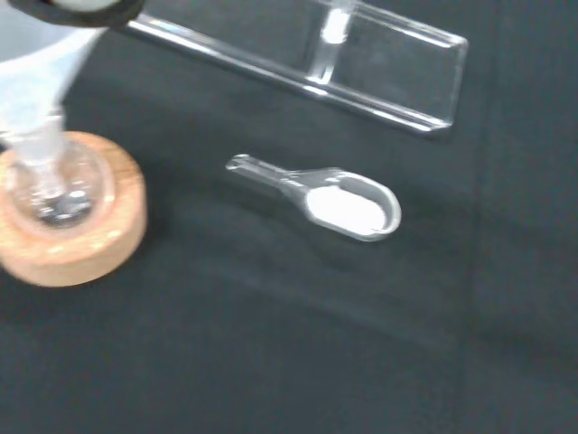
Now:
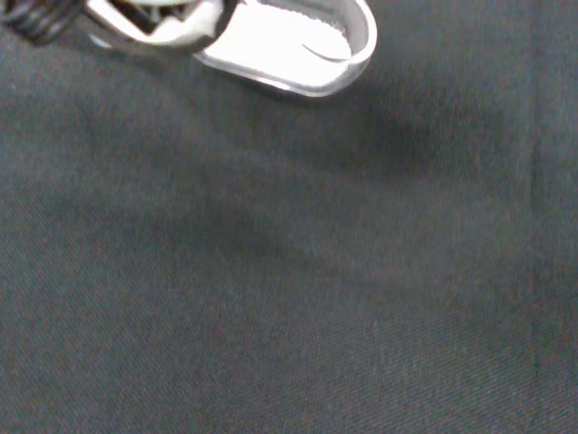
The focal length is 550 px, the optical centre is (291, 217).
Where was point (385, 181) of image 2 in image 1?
[395, 286]
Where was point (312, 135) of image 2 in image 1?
[361, 261]
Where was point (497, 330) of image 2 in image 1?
[443, 360]
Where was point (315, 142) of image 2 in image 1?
[362, 265]
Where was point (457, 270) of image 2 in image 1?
[427, 332]
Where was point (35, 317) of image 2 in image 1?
[250, 348]
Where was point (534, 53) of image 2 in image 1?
[470, 215]
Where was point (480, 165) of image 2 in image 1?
[440, 279]
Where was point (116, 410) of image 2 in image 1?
[288, 388]
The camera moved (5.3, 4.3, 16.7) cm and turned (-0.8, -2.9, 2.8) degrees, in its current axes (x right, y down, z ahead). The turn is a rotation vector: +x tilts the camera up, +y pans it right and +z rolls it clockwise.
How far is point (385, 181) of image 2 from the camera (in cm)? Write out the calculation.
Same point in image 1: (395, 286)
Lens distortion: small
Without the rotation = (395, 286) rotated by (0.8, 2.9, -2.8) degrees = (427, 273)
Shift in y = 273 - 181 = 92 px
Pixels from centre = 273 - 217 = 56 px
Depth = (focal length × move down - pixels from centre × move ahead) / shift = (550 × 4.3 - 56 × 16.7) / 92 = (2365 - 935.2) / 92 = 1429.8 / 92 = 15.5 cm
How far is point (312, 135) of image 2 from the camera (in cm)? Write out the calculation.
Same point in image 1: (361, 261)
Lens distortion: small
Without the rotation = (361, 261) rotated by (0.8, 2.9, -2.8) degrees = (391, 249)
Shift in y = 249 - 135 = 114 px
Pixels from centre = 249 - 217 = 32 px
Depth = (focal length × move down - pixels from centre × move ahead) / shift = (550 × 4.3 - 32 × 16.7) / 114 = (2365 - 534.4) / 114 = 1830.6 / 114 = 16.1 cm
